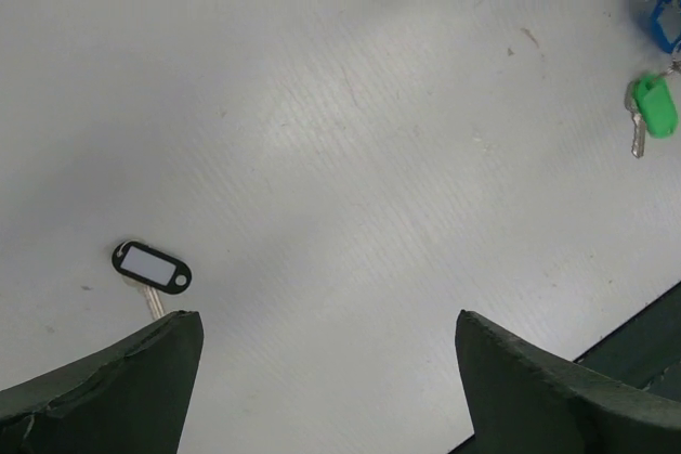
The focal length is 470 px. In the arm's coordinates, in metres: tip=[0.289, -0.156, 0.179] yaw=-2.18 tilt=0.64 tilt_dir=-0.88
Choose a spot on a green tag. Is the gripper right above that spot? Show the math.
Green tag: pixel (651, 89)
Spot straight below the gripper: (280, 229)
Gap right in the image ≈ 0.252 m
Gap up in the image ≈ 0.090 m
Image right, in the arm's axes = (cos(yaw), sin(yaw)) = (cos(-2.18), sin(-2.18)) = (-0.572, -0.820)
Image up, in the arm's axes = (-sin(yaw), cos(yaw)) = (0.820, -0.572)
Move = gap right × image right + gap up × image up = 0.252 × (-0.572, -0.820) + 0.090 × (0.820, -0.572) = (-0.070, -0.258) m
Goal = tip + move = (0.289, -0.156) + (-0.070, -0.258) = (0.219, -0.414) m
Distance to move = √((-0.070)² + (-0.258)²) = 0.267 m
Lined up (within 0.02 m)? 0.267 ≥ 0.02, so no
